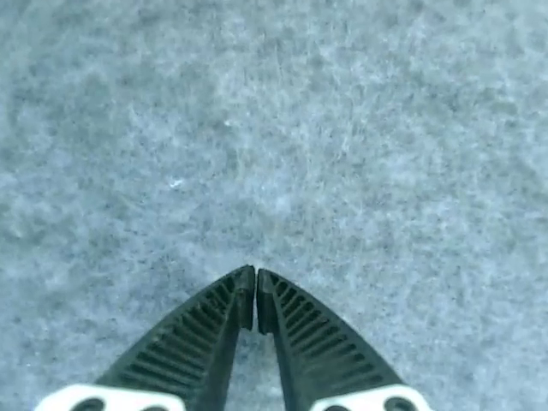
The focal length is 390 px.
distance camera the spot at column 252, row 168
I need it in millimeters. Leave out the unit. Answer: 140
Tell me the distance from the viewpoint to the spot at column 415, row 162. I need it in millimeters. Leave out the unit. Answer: 138
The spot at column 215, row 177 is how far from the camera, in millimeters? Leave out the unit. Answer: 139
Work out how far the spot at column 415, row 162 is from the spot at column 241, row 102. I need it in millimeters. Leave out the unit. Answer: 67
